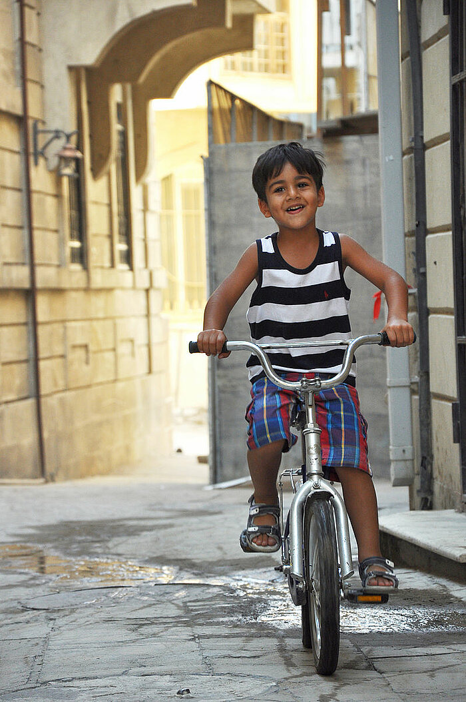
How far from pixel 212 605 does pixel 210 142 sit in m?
10.1

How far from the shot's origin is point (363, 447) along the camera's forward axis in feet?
18.7

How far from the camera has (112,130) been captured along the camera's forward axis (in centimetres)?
2427

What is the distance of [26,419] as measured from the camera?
806 inches

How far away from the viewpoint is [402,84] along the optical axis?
32.5 feet

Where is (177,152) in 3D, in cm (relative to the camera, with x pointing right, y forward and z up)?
(-132, 4121, 470)

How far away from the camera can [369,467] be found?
5719 millimetres

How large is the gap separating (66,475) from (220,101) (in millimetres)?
6909

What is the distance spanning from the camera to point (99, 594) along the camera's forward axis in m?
7.75

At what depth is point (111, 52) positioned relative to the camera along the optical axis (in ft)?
76.5

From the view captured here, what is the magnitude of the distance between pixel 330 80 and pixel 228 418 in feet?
84.3

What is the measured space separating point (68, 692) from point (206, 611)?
6.10 feet

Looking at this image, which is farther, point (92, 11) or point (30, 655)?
point (92, 11)

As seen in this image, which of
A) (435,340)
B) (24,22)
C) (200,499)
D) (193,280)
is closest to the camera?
(435,340)

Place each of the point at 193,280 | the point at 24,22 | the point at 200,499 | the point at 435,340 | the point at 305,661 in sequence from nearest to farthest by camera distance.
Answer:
1. the point at 305,661
2. the point at 435,340
3. the point at 200,499
4. the point at 24,22
5. the point at 193,280

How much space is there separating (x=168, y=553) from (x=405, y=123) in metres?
2.77

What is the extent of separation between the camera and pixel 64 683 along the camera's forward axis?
5404mm

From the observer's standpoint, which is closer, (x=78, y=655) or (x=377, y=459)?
(x=78, y=655)

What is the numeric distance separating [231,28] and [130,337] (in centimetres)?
489

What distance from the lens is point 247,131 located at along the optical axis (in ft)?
58.8

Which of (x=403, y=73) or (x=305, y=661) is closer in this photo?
(x=305, y=661)

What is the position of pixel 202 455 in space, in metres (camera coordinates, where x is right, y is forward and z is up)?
(-0.46, 25.70, -1.55)

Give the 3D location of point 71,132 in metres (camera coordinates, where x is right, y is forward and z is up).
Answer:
(-2.00, 21.58, 2.71)
